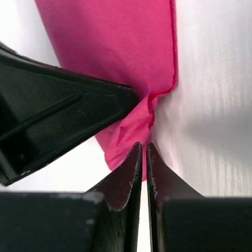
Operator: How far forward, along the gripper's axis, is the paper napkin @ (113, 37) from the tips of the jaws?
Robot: 69 millimeters
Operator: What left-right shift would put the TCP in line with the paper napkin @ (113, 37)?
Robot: 20 millimeters left
